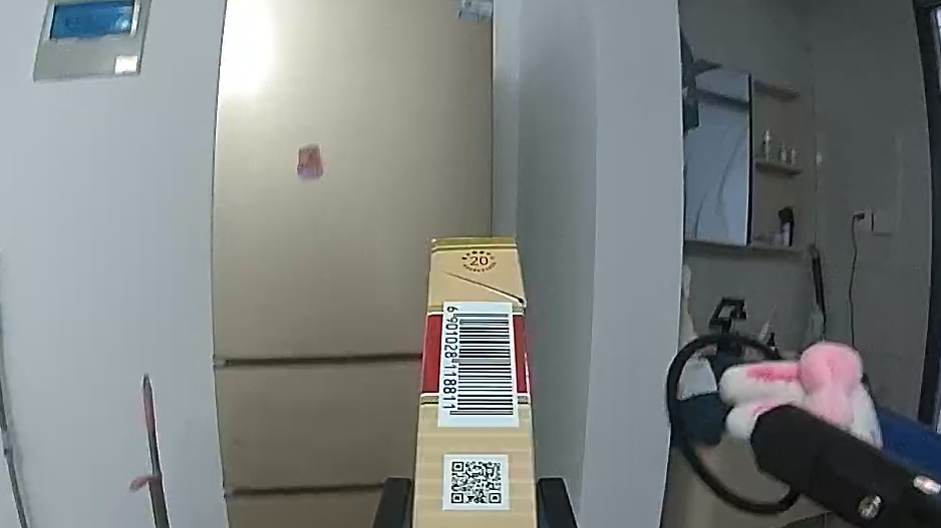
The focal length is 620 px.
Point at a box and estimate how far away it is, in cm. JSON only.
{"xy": [476, 437], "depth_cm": 11.4}
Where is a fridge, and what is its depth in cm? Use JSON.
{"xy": [353, 75], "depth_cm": 103.7}
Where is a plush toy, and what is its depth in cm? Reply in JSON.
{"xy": [822, 382], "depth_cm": 13.8}
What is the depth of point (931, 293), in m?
1.59
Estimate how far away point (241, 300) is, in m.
1.03
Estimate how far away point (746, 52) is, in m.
1.86
